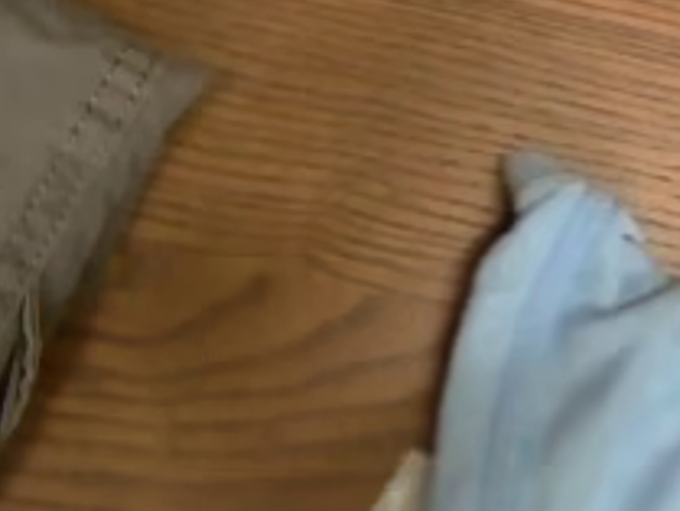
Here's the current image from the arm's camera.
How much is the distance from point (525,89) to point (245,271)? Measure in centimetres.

Approx. 9 cm.

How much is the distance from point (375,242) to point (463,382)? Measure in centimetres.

Approx. 5 cm.

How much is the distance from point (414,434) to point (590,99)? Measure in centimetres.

Approx. 11 cm.

